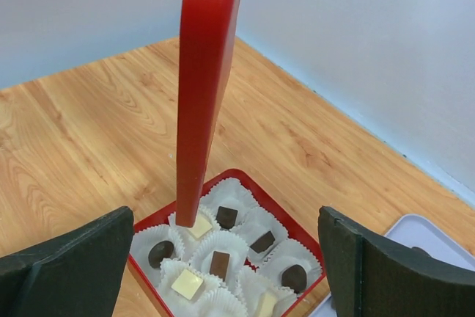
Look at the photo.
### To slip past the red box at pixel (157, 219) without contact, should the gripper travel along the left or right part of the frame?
Right

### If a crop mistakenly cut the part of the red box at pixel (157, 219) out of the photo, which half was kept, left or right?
Right

